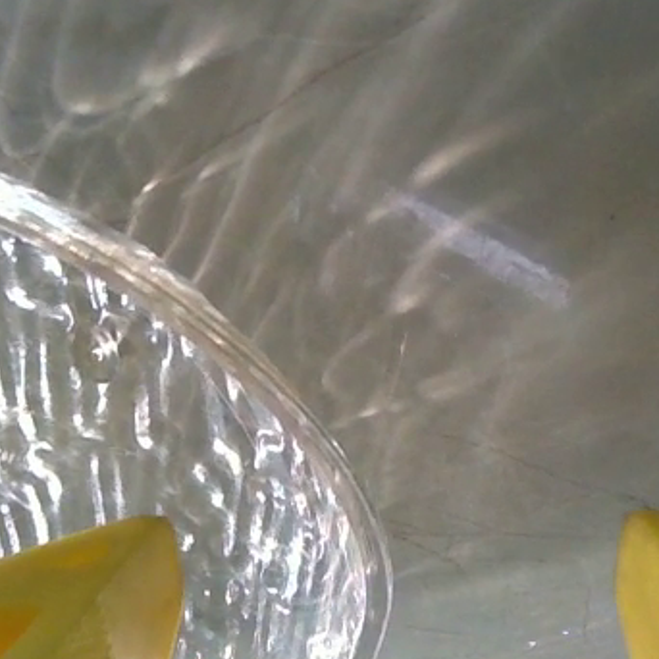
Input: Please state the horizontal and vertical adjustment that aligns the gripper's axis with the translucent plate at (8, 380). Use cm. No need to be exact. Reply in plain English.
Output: Aiming the tool tip at the translucent plate at (8, 380) without moving forward requires 5 cm left and 2 cm up.
